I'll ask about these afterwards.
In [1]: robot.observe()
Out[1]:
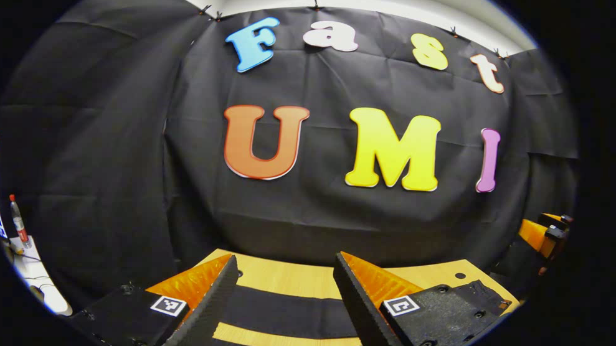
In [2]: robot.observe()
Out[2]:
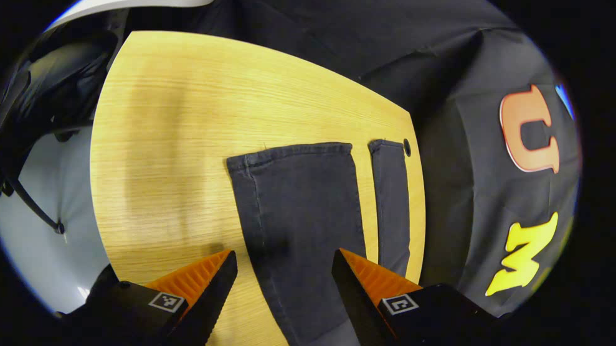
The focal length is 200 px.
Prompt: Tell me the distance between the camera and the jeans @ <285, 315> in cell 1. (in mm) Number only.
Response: 333

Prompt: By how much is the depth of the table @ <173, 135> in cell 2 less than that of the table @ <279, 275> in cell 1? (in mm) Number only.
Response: 393

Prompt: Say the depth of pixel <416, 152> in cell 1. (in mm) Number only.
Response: 626

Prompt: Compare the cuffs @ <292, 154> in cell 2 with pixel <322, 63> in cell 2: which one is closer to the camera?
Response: cuffs @ <292, 154> in cell 2

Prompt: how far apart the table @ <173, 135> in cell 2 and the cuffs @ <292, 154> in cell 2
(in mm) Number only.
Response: 120

